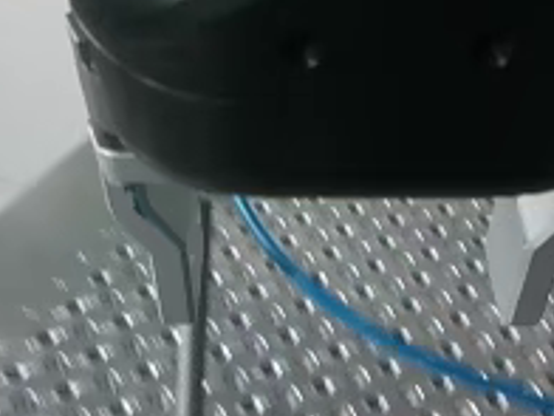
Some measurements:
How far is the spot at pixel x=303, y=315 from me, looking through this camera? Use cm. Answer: About 34.1 centimeters from the camera.
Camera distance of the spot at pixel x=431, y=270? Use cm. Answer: I'd estimate 37.4 centimeters.
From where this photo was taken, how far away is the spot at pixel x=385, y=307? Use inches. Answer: It's roughly 13.8 inches from the lens.
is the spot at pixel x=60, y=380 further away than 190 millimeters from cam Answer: Yes.
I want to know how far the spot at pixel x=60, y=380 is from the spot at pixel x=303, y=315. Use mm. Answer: About 98 millimeters.
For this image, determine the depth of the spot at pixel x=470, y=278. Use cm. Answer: Approximately 37.1 centimeters.
